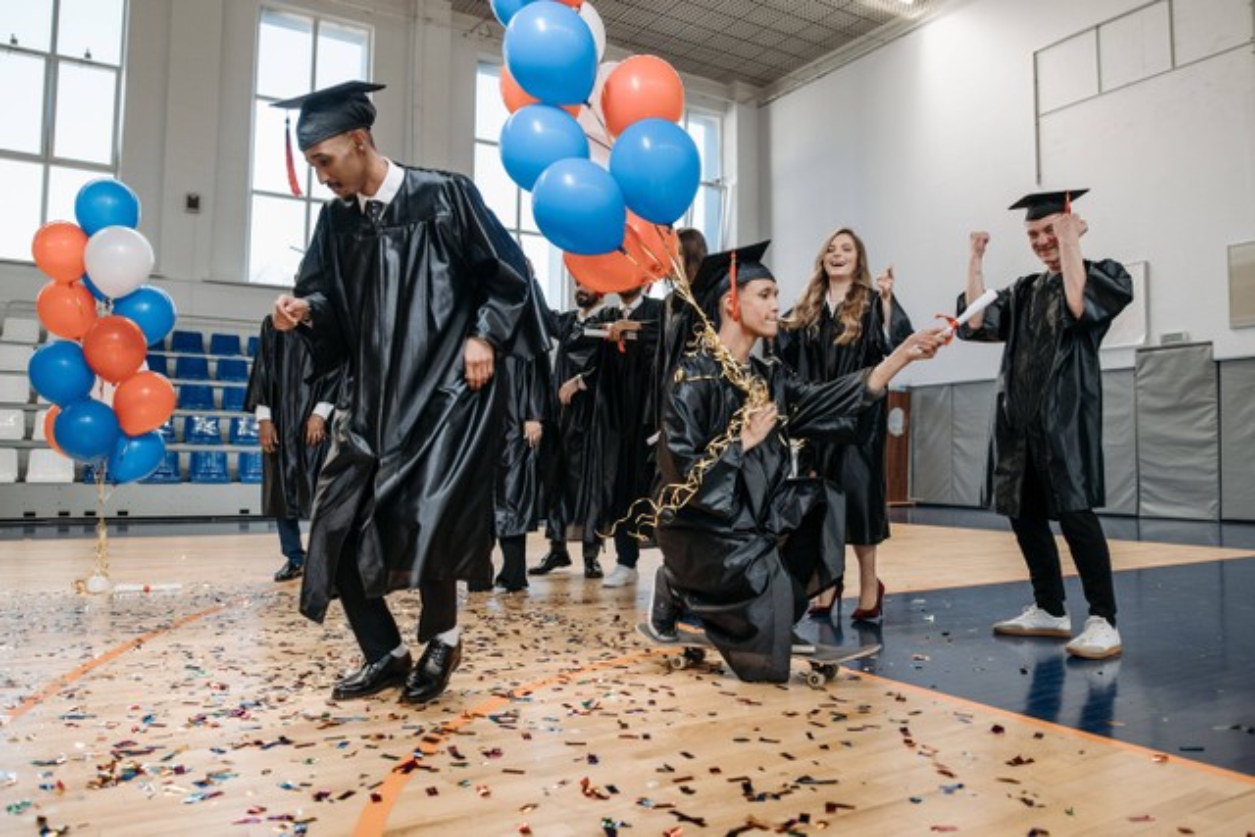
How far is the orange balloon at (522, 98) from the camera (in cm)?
443.2
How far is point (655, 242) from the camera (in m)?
3.934
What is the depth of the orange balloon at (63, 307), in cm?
464.1
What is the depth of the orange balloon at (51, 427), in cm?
469.5
